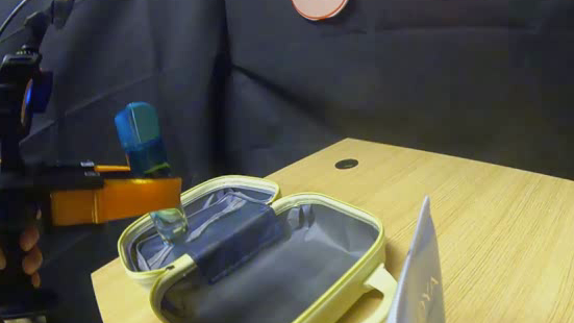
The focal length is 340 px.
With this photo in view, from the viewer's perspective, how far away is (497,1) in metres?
0.398

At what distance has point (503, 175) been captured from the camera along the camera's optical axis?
53.1 centimetres

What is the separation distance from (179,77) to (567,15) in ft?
3.326

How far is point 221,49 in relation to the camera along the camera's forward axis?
1.082m

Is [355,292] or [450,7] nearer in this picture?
[355,292]

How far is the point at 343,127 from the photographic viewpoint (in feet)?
2.893

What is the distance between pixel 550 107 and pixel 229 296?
0.594 metres

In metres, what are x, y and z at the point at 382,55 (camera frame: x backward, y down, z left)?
(-0.652, -0.254, -0.181)

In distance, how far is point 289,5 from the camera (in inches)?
31.66

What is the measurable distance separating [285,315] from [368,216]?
17.8 centimetres

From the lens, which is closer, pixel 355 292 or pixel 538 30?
pixel 355 292

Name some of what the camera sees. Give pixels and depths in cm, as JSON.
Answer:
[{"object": "tube", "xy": [418, 318], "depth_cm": 10.0}, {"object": "open suitcase", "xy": [263, 287], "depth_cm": 43.2}]

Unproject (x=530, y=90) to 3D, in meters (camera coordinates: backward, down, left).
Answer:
(-0.432, -0.150, -0.381)

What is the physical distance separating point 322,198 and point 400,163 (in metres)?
0.283

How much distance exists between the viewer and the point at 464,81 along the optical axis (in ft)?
1.750

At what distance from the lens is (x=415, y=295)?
0.107m

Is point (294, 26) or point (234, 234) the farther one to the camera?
point (294, 26)

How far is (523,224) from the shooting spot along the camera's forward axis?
1.287 ft
